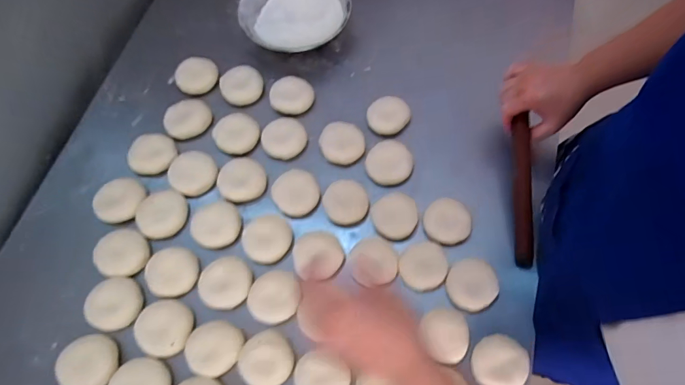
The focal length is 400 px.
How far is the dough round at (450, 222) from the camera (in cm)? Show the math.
Edge pixels: (422, 221), (471, 221)
Real span ≈ 7.4 cm
Apparent span = 471 − 422 = 49 px
Depth = focal length × real span ÷ apparent span = 400 × 7.4 ÷ 49 = 60.4 cm
